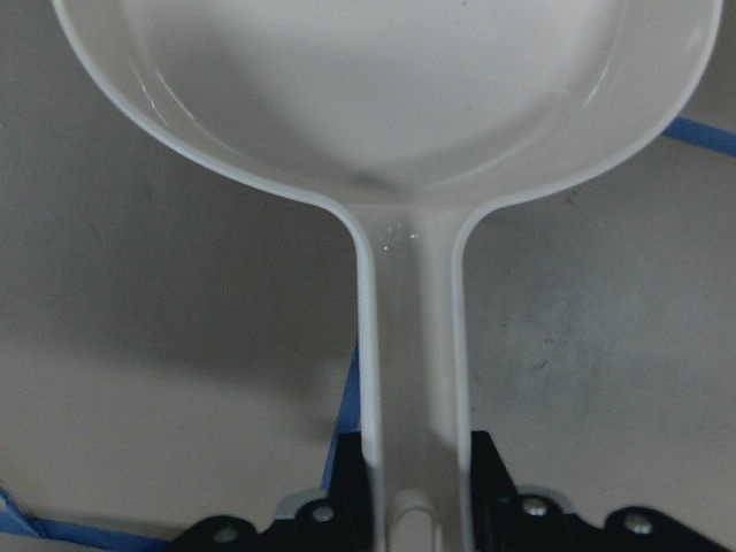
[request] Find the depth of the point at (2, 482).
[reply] Depth: 22.8 centimetres.
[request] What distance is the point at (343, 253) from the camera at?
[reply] Its depth is about 23.1 centimetres.
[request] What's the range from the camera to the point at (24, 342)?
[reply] It's roughly 22.2 centimetres from the lens.
